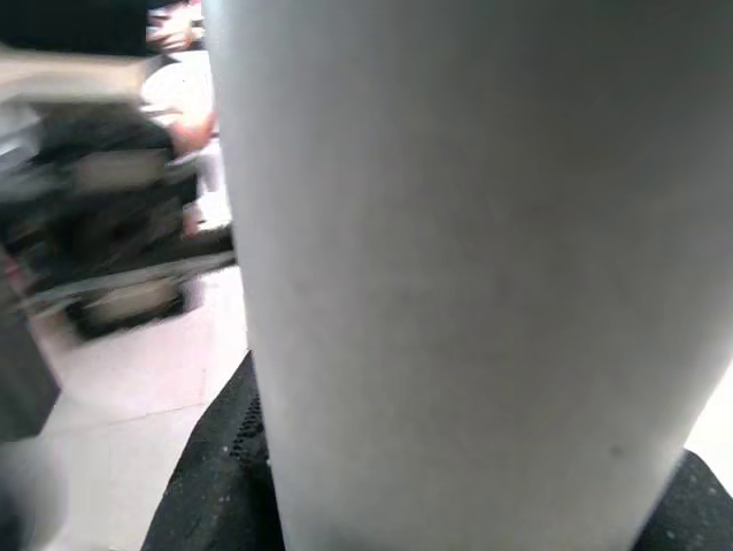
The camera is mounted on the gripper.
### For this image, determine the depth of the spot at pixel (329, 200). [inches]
1.9 inches

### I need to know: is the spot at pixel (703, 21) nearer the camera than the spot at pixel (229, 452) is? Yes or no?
yes

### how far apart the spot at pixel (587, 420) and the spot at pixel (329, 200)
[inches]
1.5 inches

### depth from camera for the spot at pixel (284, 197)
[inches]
2.0 inches

